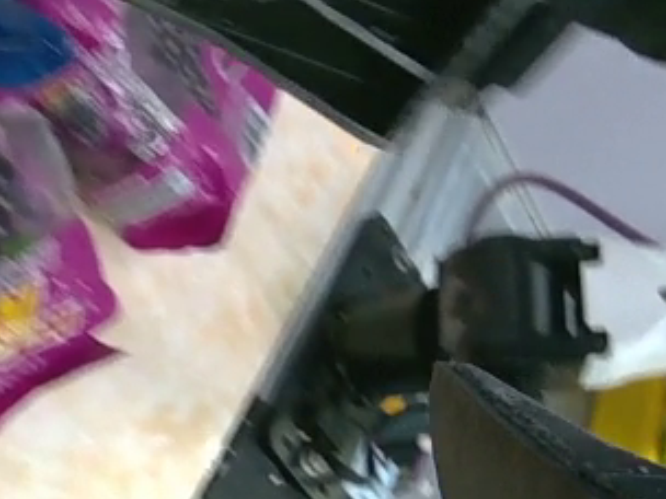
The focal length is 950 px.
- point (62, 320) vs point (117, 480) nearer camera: Point (62, 320)
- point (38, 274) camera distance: 328mm
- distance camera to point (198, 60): 438mm
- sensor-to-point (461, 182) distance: 769mm
